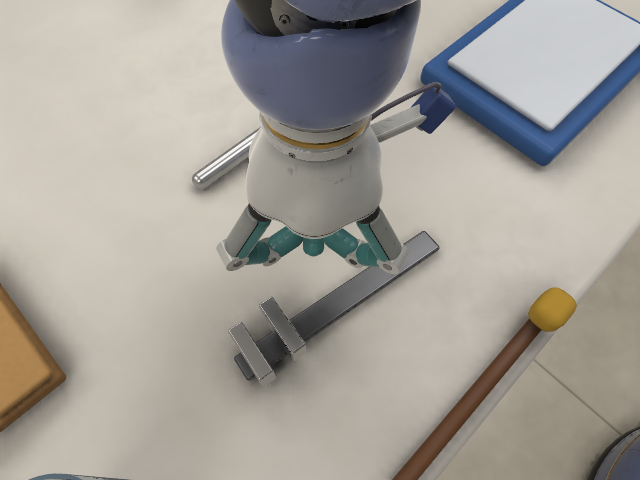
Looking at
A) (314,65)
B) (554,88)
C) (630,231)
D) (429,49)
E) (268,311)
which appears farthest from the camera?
(429,49)

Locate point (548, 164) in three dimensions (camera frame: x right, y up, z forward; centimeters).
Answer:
(25.0, 8.3, 50.6)

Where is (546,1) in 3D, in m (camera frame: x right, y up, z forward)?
(0.282, 0.296, 0.575)

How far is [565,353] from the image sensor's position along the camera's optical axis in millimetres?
1195

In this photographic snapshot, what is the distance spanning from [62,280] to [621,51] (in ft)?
2.145

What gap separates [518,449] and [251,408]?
37.25 inches

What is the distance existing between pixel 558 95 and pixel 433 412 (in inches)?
14.29

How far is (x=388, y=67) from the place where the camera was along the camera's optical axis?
18.2 centimetres

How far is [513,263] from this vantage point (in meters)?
0.451

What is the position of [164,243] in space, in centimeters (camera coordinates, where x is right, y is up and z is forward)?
(-15.3, -0.3, 45.6)

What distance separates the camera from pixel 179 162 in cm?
50.1

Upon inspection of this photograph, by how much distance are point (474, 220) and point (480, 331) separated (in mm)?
116

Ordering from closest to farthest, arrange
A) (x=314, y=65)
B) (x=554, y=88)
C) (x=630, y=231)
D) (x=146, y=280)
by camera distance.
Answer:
(x=314, y=65) → (x=146, y=280) → (x=630, y=231) → (x=554, y=88)

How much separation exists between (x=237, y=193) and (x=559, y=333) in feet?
3.508

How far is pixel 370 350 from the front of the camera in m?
0.411

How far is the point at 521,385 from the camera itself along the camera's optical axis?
115.7 centimetres

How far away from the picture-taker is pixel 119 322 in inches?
16.51

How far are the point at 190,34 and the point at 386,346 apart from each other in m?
0.459

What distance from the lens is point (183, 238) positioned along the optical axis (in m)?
0.459

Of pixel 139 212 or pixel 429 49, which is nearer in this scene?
pixel 139 212

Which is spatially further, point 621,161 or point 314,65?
point 621,161

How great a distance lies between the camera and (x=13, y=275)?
0.439 m

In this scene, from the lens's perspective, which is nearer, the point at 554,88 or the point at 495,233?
the point at 495,233
